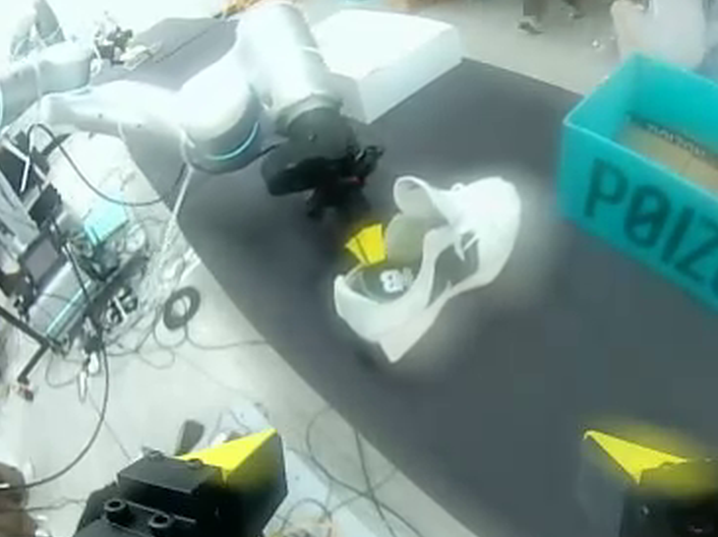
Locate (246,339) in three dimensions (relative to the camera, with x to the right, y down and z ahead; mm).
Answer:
(-422, 255, 1495)

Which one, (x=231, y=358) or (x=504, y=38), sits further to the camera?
(x=504, y=38)

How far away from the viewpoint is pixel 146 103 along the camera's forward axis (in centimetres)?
49.2

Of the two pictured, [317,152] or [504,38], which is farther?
[504,38]

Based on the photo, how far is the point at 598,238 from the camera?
1.616ft

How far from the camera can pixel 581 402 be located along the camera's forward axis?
38.6 cm

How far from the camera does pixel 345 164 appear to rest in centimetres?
44.5

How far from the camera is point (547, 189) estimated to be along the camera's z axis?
1.852 feet

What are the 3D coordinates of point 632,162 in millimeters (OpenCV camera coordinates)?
(291, -122, 371)

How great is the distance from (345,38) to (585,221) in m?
0.661

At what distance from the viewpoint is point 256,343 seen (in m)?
1.474

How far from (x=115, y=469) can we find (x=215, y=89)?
5.178 feet

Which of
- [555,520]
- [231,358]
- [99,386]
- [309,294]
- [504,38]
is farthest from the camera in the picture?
[504,38]

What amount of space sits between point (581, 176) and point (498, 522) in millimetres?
413

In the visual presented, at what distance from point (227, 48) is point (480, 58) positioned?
5.365ft

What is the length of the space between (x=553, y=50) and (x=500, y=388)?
8.446 feet

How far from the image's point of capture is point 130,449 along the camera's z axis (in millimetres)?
1370

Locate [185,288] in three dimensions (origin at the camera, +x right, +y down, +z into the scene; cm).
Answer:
(-78.2, 7.9, 175.4)

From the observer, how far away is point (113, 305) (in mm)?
1800

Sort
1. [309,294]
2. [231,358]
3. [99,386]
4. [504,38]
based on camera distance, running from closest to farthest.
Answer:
[309,294] → [231,358] → [99,386] → [504,38]

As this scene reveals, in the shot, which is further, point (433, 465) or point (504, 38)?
point (504, 38)

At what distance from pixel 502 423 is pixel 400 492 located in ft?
2.604

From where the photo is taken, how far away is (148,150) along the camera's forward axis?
101.0 cm
